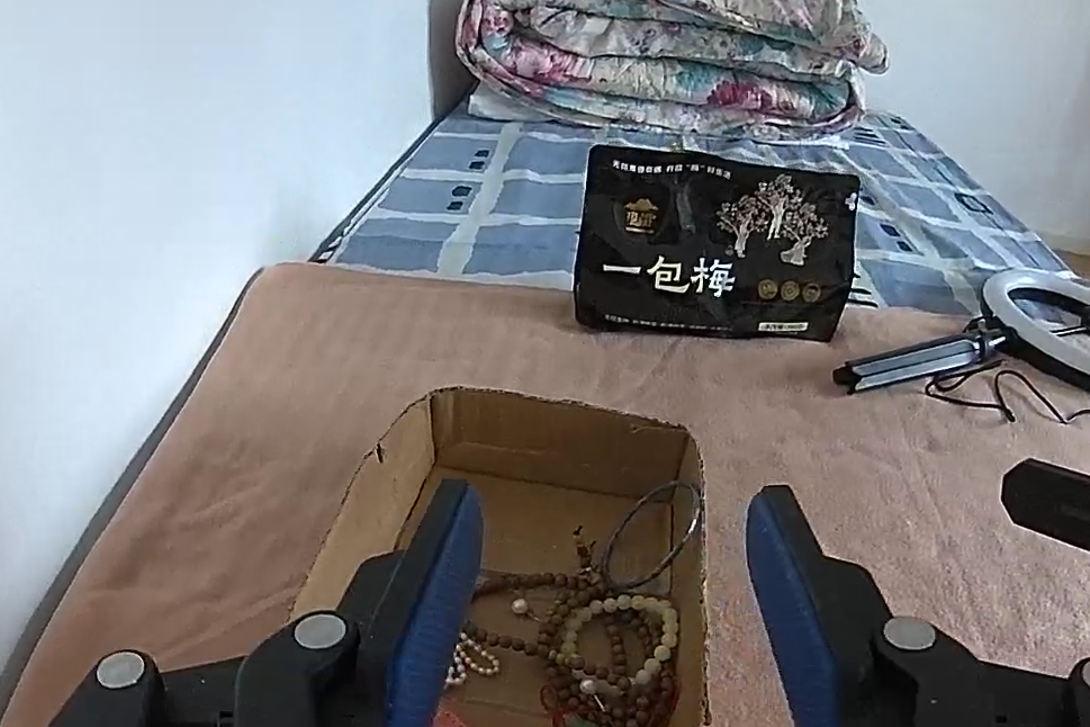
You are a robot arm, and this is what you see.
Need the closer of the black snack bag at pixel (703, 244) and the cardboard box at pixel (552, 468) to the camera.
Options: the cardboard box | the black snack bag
the cardboard box
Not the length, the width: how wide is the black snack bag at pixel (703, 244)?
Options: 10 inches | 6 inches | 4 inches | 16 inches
6 inches
